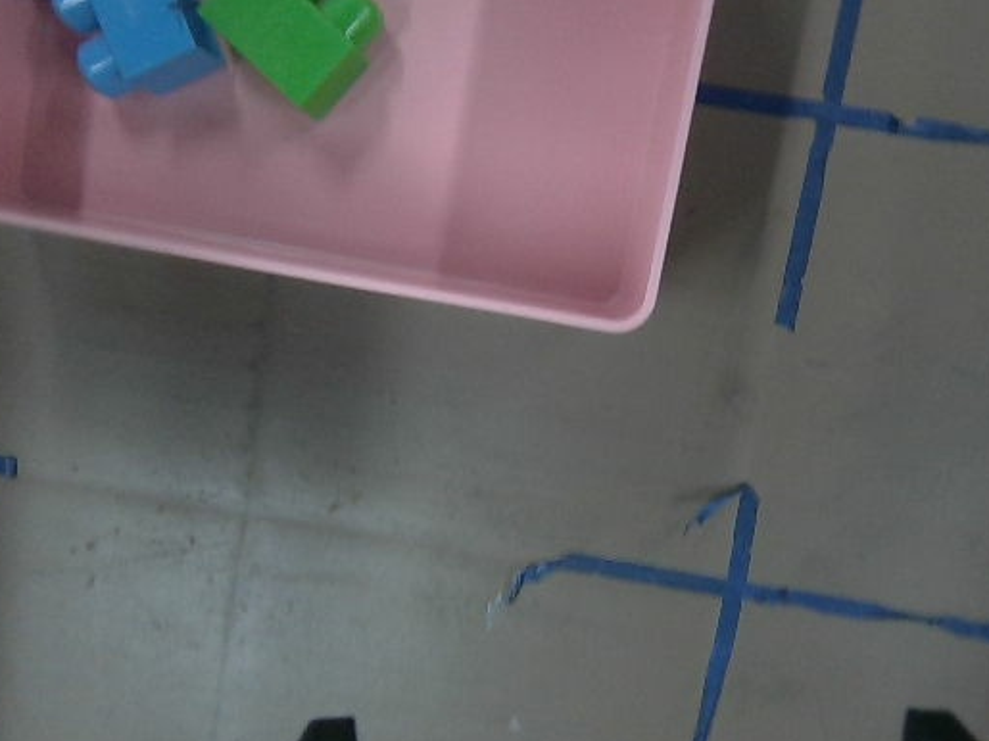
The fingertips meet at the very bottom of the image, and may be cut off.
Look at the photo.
**Question:** Robot: what's my move to the shallow pink plastic box @ column 498, row 164 in my own frame, on all axes?
**Answer:** Left 4.2cm, up 14.7cm and forward 28.9cm

**Question:** Estimate the straight-line distance from the gripper tips to the green brick @ column 306, row 27.
**Answer:** About 34.8cm

